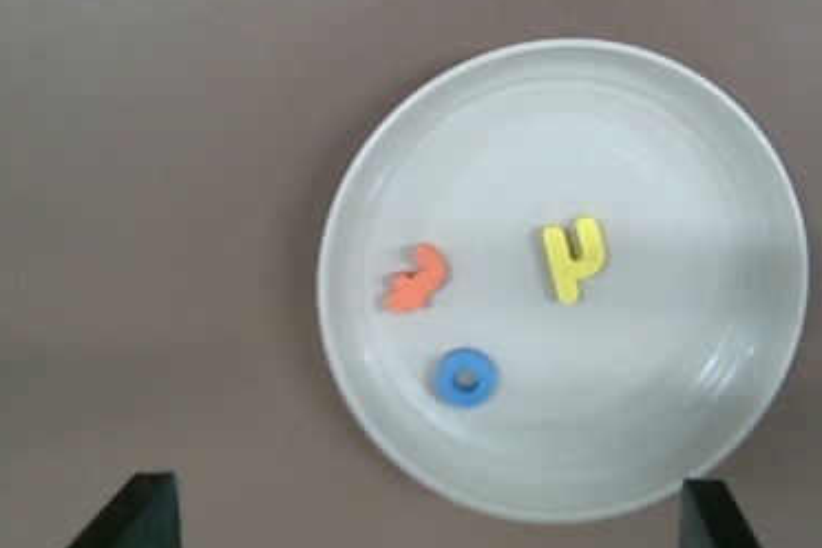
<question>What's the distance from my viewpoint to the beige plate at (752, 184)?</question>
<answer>Somewhere near 35 cm.</answer>
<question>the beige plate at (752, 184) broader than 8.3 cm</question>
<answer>yes</answer>
